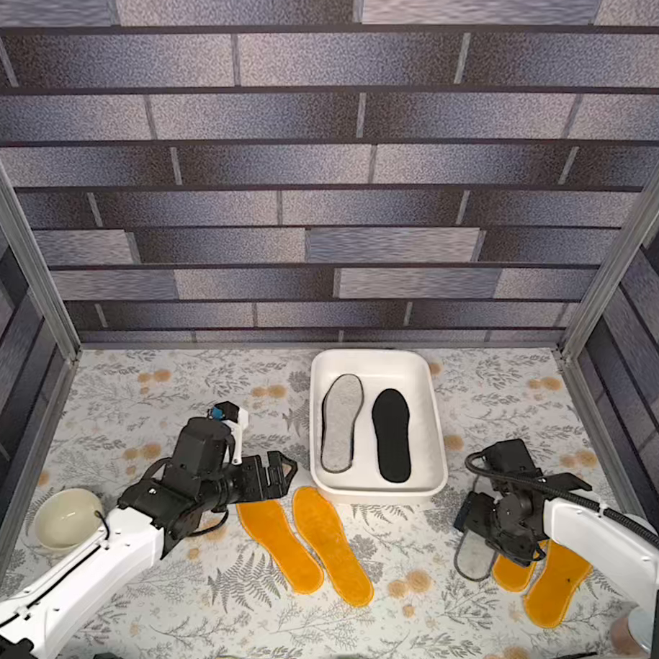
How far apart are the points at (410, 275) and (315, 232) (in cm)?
23.6
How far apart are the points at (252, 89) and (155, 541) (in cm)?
71.6
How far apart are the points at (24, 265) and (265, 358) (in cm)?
53.7
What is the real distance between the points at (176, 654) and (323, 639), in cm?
23.2
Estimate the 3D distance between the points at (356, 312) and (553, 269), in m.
0.432
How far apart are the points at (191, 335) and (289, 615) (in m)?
0.686
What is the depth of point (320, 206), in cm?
100.9
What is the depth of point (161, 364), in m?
1.206
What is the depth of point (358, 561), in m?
0.909
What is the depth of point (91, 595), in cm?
49.1
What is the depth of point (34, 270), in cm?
106.9
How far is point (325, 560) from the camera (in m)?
0.906
